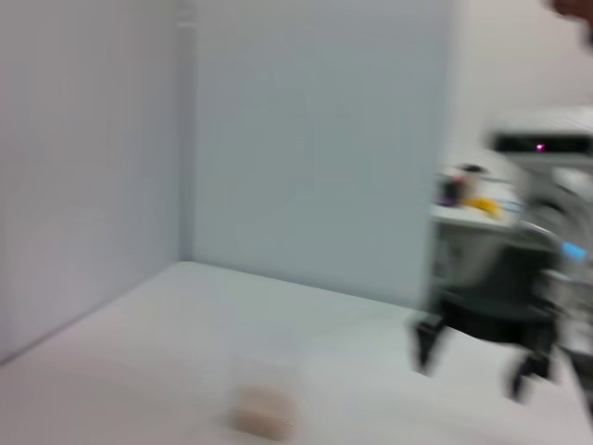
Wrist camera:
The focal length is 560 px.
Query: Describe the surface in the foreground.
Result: It is a plain, smooth white surface with grey panels standing behind and beside it.
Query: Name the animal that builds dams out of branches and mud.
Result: The beaver.
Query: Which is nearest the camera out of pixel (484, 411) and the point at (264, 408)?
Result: point at (264, 408)
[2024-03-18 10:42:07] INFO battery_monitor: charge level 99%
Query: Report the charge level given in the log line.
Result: The charge level is 99%.
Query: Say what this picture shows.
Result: A blurry view of a white surface with a small tan object on it, grey panels around it, and black and white robotic equipment on the right.
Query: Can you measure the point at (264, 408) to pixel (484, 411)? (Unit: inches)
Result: 10.0
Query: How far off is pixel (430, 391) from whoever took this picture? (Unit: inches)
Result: 25.1
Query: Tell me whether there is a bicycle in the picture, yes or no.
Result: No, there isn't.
